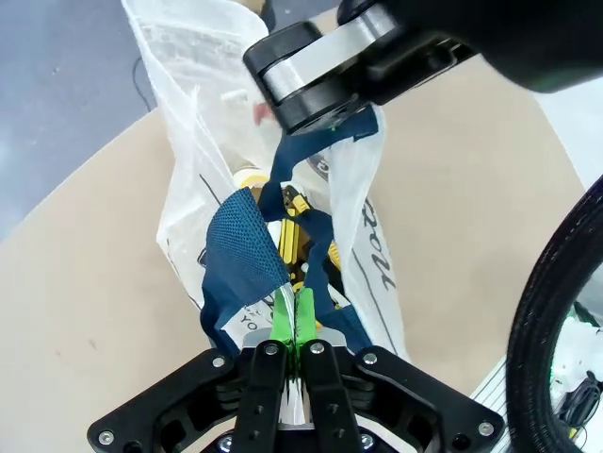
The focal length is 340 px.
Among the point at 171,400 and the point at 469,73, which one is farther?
the point at 469,73

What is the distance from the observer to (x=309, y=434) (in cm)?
7.7

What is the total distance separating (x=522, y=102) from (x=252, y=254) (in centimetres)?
61.7

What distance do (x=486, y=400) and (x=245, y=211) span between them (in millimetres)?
526

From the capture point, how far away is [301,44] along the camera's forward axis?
83 mm

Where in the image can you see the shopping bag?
[184, 169]

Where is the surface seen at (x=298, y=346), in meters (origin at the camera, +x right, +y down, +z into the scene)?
(-0.001, 0.041, 0.117)

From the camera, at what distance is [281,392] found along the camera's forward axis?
89mm

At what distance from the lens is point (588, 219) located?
0.273 ft

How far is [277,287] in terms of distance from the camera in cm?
14.4

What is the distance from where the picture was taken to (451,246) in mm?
448

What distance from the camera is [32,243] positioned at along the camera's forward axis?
352mm

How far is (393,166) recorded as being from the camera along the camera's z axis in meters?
0.445

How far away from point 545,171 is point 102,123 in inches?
60.41

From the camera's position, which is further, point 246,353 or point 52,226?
point 52,226

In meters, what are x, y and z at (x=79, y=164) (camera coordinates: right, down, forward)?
(-0.934, -0.278, 1.210)

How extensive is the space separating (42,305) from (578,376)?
959 millimetres
